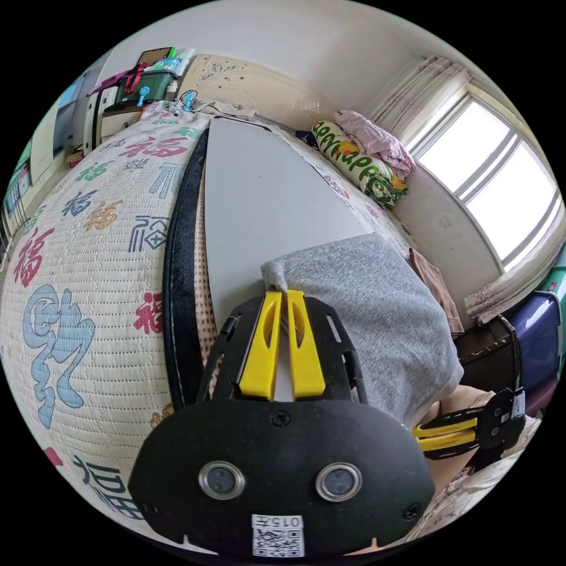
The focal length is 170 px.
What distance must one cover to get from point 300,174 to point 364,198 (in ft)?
2.22

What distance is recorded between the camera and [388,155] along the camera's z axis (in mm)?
890

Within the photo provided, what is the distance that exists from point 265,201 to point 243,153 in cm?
30.1

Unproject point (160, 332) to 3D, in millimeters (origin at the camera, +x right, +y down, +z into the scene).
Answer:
(-140, 49, 149)

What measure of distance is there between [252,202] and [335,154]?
1.38 metres

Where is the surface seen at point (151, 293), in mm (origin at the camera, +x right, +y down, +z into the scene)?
(-163, 6, 162)

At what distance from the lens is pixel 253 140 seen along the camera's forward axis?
0.57 meters

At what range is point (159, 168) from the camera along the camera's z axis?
25.3cm

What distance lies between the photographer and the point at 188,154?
33.0 centimetres

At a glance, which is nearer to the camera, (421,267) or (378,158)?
(421,267)

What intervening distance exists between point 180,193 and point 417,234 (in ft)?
5.65

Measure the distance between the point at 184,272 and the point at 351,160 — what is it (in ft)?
4.72

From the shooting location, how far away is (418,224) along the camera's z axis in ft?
3.83

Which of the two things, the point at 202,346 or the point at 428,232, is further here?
the point at 428,232

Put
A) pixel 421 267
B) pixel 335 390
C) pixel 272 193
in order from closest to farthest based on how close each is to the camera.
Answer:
pixel 335 390 < pixel 272 193 < pixel 421 267

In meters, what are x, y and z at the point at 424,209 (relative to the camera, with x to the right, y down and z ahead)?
(1.257, -0.722, 1.080)

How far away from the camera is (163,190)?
0.23 m

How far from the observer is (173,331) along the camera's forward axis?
0.15 metres

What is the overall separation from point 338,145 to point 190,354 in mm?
1711

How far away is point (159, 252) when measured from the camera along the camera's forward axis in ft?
0.60

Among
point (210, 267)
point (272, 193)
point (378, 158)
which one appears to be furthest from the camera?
point (378, 158)

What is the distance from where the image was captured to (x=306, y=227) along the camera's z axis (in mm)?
326

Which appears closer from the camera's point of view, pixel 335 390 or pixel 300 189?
pixel 335 390
